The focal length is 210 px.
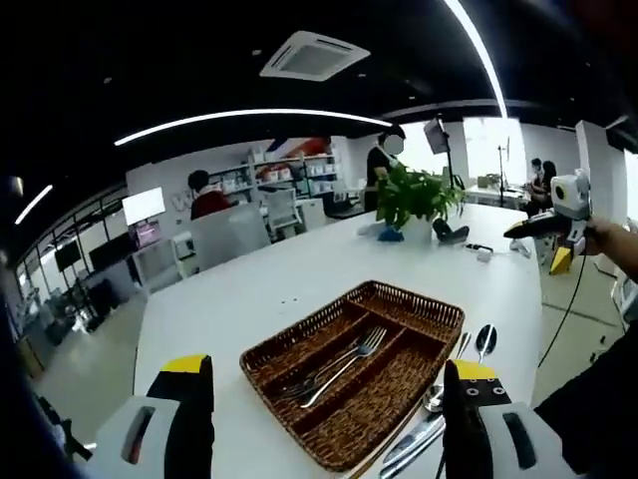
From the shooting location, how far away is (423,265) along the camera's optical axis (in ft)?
1.782

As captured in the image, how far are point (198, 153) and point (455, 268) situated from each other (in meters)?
5.039

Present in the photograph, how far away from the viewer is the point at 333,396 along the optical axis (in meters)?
0.230

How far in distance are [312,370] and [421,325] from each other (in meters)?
0.211

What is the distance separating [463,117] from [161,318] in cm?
496.6

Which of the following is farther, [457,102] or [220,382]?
[457,102]

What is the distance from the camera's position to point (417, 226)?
77.7cm

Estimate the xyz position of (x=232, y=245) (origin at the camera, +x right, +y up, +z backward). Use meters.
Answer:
(-0.516, 0.064, -1.024)

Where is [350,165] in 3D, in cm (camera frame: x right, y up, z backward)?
(52.8, 251.9, -531.7)

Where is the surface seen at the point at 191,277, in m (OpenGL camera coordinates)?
(-0.559, -0.079, -0.712)

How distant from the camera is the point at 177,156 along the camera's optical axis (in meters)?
3.192

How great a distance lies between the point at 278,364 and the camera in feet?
1.053

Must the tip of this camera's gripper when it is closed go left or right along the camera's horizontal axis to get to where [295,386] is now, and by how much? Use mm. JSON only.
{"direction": "left", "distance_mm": 51}

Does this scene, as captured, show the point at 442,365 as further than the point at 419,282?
No

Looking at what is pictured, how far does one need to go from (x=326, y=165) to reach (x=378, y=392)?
537.7cm

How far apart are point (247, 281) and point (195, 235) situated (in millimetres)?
566

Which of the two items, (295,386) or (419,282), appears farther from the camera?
(419,282)

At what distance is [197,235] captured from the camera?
3.040 feet

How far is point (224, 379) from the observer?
29.9cm

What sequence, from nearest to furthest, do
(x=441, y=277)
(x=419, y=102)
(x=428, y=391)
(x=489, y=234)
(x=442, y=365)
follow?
(x=428, y=391)
(x=442, y=365)
(x=441, y=277)
(x=489, y=234)
(x=419, y=102)

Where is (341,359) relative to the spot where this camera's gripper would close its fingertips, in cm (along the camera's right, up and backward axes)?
(2.0, -11.5, -19.2)

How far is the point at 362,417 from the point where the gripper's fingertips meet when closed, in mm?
192

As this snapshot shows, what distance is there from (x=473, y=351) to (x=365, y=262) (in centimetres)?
39.5

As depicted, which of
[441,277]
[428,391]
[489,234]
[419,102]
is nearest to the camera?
[428,391]

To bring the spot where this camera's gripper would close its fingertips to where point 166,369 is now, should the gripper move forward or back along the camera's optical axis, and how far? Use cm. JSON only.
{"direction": "back", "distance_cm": 5.6}

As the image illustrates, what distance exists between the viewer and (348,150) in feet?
17.074

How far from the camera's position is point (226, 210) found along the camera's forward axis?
1020 mm
